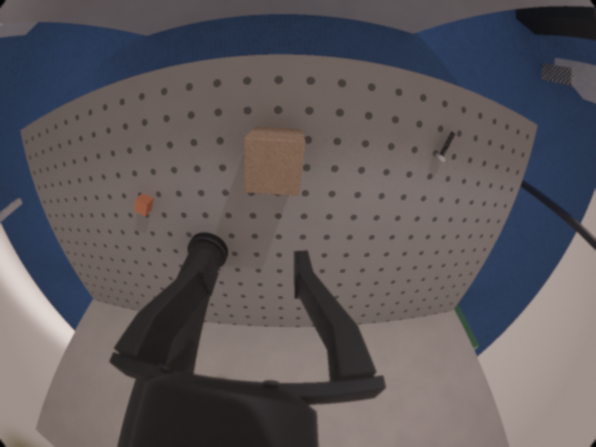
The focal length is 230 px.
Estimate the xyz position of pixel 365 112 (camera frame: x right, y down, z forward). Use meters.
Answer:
(0.109, -0.179, 0.327)

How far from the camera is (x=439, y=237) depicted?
0.471 meters

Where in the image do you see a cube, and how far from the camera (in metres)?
[143,204], 0.373 metres

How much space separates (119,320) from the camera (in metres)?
0.573

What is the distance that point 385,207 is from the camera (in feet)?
1.394

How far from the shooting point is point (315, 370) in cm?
52.6

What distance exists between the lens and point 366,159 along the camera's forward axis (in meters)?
0.372

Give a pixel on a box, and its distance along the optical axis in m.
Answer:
[274,160], 0.279 m

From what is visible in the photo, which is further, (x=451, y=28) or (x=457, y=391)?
(x=451, y=28)

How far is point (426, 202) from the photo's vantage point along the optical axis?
420mm

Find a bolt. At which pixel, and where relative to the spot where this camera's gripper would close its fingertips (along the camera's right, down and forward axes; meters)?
(445, 147), offset (0.295, -0.161, 0.212)

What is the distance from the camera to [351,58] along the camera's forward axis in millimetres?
886

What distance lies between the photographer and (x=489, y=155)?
0.358m

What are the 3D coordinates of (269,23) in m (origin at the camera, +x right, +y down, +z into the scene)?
(-0.134, -0.942, 0.782)

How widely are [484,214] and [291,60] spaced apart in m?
0.551

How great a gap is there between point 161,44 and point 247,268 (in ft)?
4.002

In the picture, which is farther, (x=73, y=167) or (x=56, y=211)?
(x=56, y=211)

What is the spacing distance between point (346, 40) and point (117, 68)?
1262 millimetres

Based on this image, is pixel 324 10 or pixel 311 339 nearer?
pixel 311 339

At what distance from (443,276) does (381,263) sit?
0.233 m
